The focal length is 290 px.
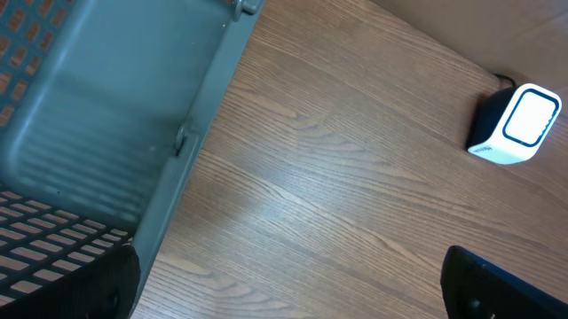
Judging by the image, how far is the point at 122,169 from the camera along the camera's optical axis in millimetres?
425

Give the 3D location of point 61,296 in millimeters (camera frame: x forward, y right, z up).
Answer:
(65, -51, -31)

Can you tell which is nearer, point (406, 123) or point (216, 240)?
point (216, 240)

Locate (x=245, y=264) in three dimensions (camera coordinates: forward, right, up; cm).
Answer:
(45.1, -6.4, -16.3)

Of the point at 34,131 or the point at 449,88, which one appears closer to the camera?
the point at 34,131

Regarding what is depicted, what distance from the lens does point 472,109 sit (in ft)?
1.78

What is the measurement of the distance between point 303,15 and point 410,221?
1.332ft

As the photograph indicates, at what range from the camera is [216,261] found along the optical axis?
0.44m

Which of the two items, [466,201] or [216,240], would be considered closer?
[216,240]

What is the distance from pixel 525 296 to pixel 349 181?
0.43 metres

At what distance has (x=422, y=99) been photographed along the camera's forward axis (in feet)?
1.72

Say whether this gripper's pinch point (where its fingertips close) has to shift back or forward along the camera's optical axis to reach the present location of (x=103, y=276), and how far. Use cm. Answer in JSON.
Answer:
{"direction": "back", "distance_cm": 1.7}

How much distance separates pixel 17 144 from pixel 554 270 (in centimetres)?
93.2

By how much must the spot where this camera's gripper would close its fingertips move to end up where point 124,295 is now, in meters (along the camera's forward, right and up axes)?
(-0.007, -0.049, -0.008)

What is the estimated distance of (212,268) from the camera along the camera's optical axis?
44.2 cm

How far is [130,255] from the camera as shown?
0.09 m

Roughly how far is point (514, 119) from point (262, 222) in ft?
1.46

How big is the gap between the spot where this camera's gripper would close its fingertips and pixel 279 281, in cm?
39.6

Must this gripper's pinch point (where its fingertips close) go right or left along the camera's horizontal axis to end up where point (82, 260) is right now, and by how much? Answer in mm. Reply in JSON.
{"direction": "left", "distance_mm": 210}

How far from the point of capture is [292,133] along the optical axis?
1.573 feet

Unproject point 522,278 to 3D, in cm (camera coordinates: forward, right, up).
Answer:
(53.2, 44.1, -22.1)

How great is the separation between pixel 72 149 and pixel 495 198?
72.1cm

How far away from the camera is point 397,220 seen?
499mm

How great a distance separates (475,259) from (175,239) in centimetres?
43.2

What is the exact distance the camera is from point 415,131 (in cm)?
51.8
